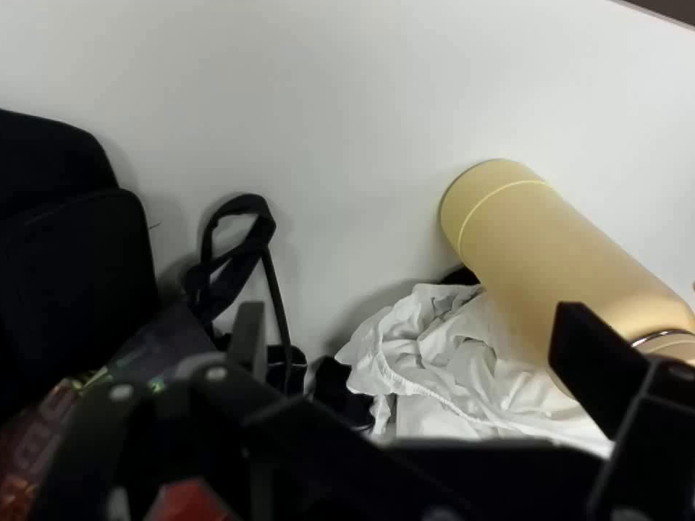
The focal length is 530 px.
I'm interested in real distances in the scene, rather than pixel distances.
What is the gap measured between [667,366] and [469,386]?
1.044 feet

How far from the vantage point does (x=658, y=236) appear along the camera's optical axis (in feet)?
1.861

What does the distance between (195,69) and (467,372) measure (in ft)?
1.015

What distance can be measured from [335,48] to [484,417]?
30.3cm

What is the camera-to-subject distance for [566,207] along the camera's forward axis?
409mm

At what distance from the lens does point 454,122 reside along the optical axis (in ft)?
1.439

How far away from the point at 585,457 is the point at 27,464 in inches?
15.24

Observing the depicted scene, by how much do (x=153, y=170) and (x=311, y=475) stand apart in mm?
362

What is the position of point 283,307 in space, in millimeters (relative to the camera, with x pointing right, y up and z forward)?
(-60, -44, 491)

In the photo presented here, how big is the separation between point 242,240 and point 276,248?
3.3 cm

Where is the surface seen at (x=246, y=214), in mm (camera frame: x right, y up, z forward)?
(-85, 38, 439)

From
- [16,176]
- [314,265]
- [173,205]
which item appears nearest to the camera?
[16,176]

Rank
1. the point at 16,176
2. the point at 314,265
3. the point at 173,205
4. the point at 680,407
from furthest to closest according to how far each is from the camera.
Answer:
the point at 314,265 → the point at 173,205 → the point at 16,176 → the point at 680,407

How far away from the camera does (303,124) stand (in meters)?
0.408

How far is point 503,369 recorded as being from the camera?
411 mm

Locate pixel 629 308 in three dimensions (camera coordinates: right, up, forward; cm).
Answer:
(15.9, -2.7, 31.6)

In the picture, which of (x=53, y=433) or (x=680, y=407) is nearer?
(x=680, y=407)

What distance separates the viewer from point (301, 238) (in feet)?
1.533

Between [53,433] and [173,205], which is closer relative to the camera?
[53,433]

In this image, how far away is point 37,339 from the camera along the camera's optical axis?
0.363 m

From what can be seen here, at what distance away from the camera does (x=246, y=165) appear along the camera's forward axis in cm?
41.4

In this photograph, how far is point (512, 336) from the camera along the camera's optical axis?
1.405 feet

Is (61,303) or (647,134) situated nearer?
(61,303)
